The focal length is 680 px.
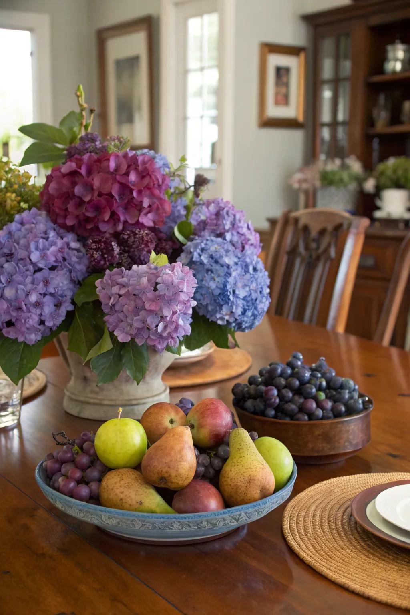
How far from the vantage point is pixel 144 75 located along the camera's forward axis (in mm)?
4867

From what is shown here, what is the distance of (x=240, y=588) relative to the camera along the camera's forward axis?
2.17 ft

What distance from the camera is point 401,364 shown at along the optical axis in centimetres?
148

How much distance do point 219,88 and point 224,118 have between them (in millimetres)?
178

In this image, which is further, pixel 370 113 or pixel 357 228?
pixel 370 113

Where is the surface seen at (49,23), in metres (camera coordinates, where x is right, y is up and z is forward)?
(-1.16, 2.12, 5.09)

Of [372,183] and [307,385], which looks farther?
[372,183]

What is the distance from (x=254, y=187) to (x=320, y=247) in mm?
2484

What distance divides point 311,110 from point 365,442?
3.92m

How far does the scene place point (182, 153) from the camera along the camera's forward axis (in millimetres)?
4605

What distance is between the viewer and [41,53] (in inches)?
198

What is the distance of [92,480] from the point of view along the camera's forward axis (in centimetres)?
73

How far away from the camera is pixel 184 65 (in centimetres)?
455

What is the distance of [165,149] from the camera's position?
15.4 ft

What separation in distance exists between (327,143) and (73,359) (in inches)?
141

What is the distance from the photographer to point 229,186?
428 cm

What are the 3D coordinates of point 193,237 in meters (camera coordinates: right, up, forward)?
(-0.02, 0.11, 1.09)

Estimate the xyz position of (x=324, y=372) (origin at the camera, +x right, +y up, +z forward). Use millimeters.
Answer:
(171, -93, 979)

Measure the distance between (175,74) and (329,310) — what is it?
123 inches

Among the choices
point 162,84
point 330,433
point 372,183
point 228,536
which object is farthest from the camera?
point 162,84

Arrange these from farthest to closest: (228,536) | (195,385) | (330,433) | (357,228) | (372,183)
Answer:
(372,183) > (357,228) > (195,385) > (330,433) > (228,536)

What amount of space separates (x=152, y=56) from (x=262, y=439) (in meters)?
4.46

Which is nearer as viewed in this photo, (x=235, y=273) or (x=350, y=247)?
(x=235, y=273)
